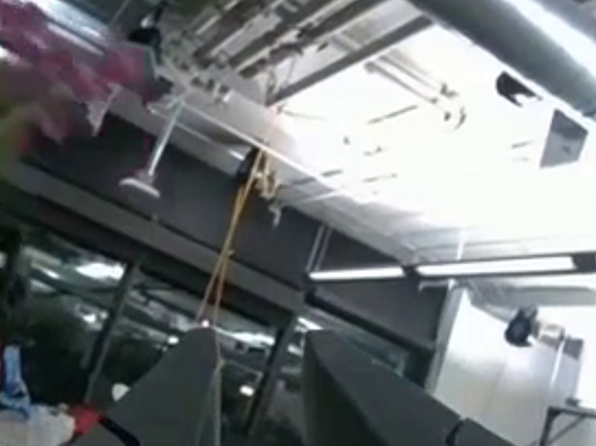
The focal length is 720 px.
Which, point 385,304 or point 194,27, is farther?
point 385,304

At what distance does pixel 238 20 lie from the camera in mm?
3465

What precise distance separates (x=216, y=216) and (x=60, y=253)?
111.8 centimetres

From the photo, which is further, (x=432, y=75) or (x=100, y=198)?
(x=100, y=198)

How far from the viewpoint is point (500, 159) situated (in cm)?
386.0

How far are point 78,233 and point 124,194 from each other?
0.42 meters

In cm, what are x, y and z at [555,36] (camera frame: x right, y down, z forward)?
(80.2, -59.1, 239.6)

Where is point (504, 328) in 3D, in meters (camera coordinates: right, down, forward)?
(1.452, 0.756, 5.317)

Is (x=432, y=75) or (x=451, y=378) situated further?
(x=451, y=378)

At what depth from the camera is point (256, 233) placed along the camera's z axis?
5.17 m

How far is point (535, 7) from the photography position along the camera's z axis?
7.645ft

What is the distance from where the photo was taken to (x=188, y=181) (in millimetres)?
5011

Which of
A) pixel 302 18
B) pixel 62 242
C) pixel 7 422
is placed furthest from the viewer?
pixel 62 242

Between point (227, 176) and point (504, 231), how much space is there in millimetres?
1912

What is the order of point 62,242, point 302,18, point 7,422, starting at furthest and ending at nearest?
point 62,242 → point 302,18 → point 7,422

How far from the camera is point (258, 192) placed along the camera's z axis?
17.054ft

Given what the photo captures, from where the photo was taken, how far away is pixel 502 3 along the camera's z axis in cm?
227.6

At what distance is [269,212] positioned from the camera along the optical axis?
5234 mm

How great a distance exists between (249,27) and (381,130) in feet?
3.10

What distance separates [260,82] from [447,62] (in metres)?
1.03

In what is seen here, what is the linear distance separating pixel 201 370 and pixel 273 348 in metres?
5.09

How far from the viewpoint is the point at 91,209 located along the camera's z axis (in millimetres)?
4722

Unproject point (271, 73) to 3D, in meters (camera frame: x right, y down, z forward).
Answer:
(-0.151, -0.784, 3.805)
